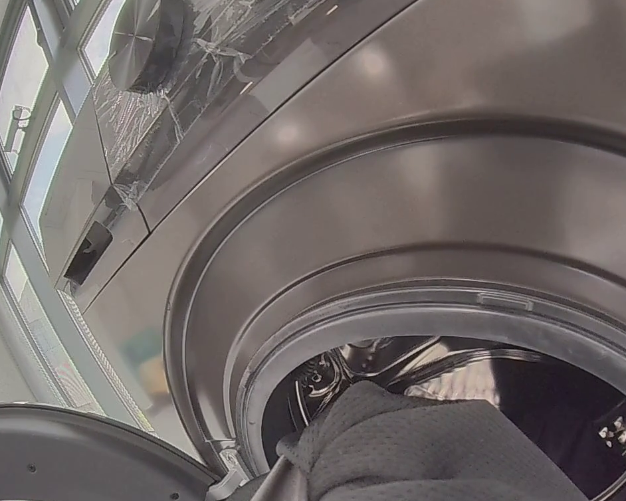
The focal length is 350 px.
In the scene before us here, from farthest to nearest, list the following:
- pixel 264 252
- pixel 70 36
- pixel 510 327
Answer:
pixel 70 36, pixel 264 252, pixel 510 327

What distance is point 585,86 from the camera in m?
0.089

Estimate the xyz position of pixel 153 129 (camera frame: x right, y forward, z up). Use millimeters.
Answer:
(-86, 171, 66)

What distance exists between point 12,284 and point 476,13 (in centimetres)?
391.2

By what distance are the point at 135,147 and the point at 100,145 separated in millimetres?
50

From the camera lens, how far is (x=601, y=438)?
10.90 inches

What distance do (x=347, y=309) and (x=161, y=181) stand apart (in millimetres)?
126

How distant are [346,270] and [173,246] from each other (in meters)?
0.111

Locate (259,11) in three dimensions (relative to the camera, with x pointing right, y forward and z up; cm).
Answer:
(-2.1, 12.3, 9.7)

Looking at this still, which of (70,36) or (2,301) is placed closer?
(70,36)

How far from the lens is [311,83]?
0.431 ft

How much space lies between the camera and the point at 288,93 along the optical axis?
0.137 m

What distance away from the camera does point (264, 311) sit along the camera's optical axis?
198 mm

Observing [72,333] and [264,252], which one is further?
[72,333]

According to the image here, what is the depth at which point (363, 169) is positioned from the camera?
13.9 cm

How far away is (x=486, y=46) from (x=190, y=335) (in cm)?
24.2

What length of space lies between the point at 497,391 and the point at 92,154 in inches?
21.40

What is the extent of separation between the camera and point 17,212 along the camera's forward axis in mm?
2174

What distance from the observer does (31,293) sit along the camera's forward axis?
2319mm

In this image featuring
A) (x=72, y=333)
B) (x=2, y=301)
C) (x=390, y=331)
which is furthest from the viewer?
(x=2, y=301)

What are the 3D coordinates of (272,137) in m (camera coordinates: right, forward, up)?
(-0.018, 0.148, 0.050)

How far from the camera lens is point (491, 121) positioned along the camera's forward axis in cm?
10.9

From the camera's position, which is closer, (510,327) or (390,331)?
(510,327)
